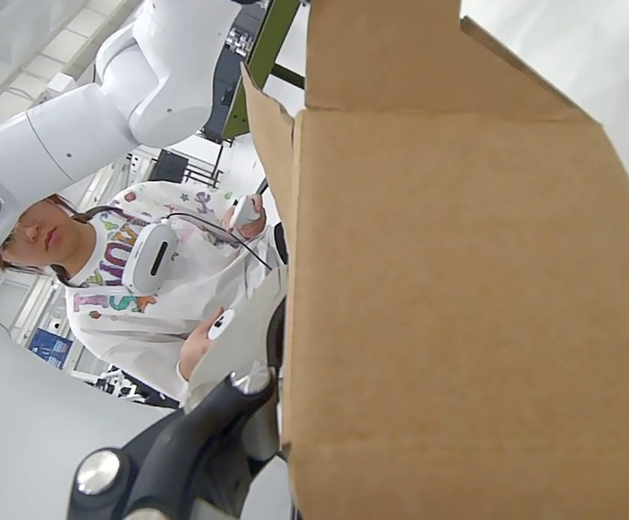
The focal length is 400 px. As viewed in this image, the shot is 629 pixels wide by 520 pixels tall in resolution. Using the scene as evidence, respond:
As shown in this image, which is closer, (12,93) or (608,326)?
(608,326)

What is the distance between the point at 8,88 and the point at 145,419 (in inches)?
258.75

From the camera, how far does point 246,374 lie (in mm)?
84

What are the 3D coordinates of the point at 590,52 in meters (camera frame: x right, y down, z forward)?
(0.192, -0.145, 0.266)

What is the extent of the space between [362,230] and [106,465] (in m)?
0.064

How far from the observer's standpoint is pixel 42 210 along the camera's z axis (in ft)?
2.436

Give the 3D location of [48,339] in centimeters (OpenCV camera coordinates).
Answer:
(-311.9, 92.5, 455.7)

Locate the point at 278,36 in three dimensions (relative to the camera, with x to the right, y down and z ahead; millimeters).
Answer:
(-84, -501, 882)

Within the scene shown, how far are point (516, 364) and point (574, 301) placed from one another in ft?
0.059

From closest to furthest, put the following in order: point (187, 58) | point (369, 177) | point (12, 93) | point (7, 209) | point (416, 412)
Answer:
1. point (416, 412)
2. point (369, 177)
3. point (187, 58)
4. point (7, 209)
5. point (12, 93)

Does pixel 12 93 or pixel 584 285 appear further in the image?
pixel 12 93

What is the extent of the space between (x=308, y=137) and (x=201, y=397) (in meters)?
0.063

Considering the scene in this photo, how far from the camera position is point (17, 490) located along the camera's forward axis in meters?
0.332

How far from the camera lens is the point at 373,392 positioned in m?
0.062

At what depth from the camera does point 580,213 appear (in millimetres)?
81

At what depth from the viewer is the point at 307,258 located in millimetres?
75

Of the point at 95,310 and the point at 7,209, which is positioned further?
the point at 95,310

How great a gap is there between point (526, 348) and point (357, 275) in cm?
3.1

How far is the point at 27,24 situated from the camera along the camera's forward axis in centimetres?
525.1

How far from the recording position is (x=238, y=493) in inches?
2.94

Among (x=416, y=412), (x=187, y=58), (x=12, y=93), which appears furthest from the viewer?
(x=12, y=93)

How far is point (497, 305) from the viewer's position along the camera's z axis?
7.1 centimetres

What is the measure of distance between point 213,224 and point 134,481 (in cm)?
88.2
